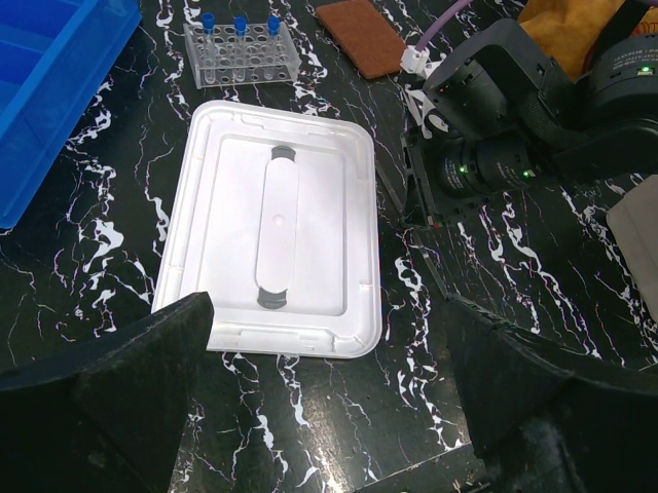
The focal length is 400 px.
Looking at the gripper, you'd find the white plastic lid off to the left in this shot.
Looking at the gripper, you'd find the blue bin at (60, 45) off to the left in this shot.
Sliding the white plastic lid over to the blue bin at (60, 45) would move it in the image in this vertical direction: up.
